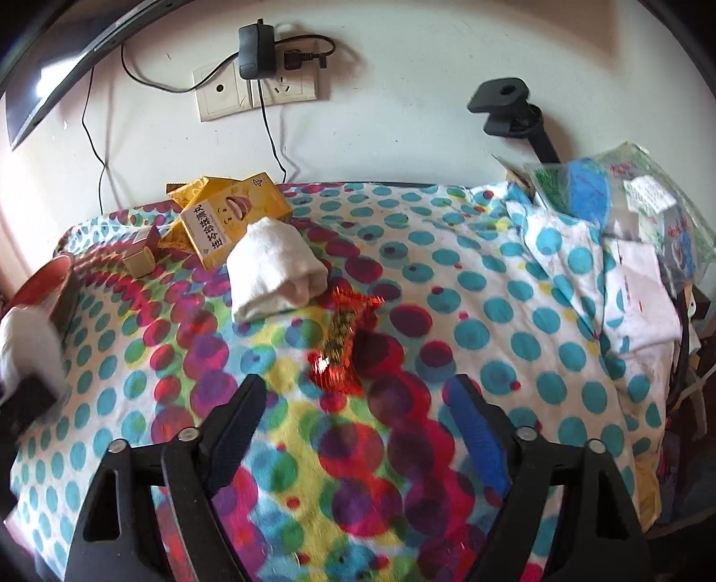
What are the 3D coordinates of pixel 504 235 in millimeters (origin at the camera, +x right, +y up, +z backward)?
(149, 69, -246)

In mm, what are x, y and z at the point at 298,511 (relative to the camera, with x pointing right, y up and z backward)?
(-27, -97, -101)

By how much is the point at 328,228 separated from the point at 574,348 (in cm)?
23.5

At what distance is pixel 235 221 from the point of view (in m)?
0.199

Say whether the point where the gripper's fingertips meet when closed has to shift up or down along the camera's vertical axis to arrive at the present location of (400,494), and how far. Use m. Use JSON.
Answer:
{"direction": "down", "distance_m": 0.053}

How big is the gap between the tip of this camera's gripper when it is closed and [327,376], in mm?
22

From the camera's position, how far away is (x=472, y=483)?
10.6cm

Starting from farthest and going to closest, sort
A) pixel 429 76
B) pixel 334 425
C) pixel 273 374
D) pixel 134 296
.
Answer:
1. pixel 429 76
2. pixel 134 296
3. pixel 273 374
4. pixel 334 425

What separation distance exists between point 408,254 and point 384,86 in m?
0.225

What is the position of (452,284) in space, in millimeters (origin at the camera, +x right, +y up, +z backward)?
(73, 15, -202)

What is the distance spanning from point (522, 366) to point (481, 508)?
9.1 cm

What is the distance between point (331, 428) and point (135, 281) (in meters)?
0.259

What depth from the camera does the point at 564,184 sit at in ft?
0.743

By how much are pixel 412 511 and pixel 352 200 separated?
298 millimetres

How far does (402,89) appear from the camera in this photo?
0.259 m

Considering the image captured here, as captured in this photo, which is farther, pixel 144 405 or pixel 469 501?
pixel 144 405

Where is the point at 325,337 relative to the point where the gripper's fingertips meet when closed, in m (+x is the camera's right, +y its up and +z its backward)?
(-0.021, 0.015, -0.044)

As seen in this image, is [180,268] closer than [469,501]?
No

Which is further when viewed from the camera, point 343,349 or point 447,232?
point 447,232

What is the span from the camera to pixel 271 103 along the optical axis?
0.269 m

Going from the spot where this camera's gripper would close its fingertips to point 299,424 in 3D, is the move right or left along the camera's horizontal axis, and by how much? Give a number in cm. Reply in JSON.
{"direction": "left", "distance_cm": 3.1}

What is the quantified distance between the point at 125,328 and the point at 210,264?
0.349 feet

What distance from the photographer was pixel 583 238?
0.547 feet

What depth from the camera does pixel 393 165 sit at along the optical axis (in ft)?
1.100

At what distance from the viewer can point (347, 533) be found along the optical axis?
0.094 m

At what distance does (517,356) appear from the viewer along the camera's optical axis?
15.4cm

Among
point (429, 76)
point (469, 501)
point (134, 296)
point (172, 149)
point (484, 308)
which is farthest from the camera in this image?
point (172, 149)
